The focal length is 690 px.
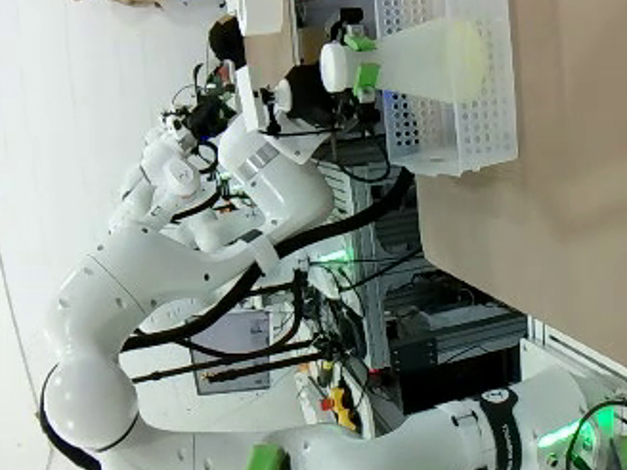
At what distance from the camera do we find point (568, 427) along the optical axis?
82.7 cm

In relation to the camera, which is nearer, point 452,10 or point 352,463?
point 452,10

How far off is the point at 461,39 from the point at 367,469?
1.566 feet

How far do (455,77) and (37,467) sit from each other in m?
4.763

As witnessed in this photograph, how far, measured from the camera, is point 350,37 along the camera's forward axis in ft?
2.404

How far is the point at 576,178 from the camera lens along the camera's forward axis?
605 mm

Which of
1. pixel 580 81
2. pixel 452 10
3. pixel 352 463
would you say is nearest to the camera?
pixel 580 81

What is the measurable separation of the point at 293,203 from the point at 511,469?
17.53 inches

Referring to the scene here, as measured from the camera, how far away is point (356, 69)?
0.729 metres

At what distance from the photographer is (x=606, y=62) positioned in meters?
0.535

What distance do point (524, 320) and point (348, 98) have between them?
1567mm

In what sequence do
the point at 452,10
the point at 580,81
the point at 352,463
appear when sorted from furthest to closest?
the point at 352,463
the point at 452,10
the point at 580,81

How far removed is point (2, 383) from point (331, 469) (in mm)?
4335

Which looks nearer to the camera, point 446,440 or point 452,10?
point 452,10

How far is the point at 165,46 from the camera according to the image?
4.432 m

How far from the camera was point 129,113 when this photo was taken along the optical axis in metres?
4.423

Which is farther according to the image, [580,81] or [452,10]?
[452,10]

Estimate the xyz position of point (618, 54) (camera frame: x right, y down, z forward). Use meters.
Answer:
(0.245, -0.154, 0.520)

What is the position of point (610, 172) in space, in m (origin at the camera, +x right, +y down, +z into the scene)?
(0.252, -0.057, 0.555)

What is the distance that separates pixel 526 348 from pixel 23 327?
4172 mm

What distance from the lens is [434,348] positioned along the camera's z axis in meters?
2.030

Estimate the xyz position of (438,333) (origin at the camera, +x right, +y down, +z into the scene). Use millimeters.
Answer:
(376, 297, 2058)

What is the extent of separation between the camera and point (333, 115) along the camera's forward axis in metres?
0.825
